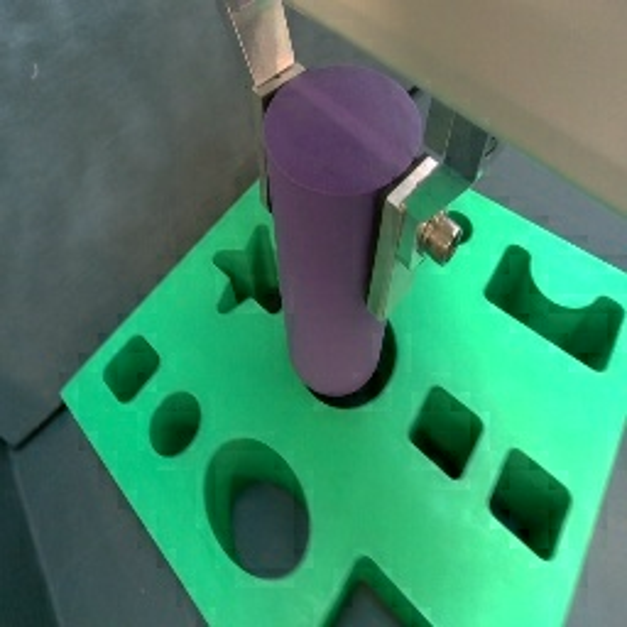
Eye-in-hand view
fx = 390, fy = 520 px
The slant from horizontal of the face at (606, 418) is 0°.
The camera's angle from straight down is 37°.
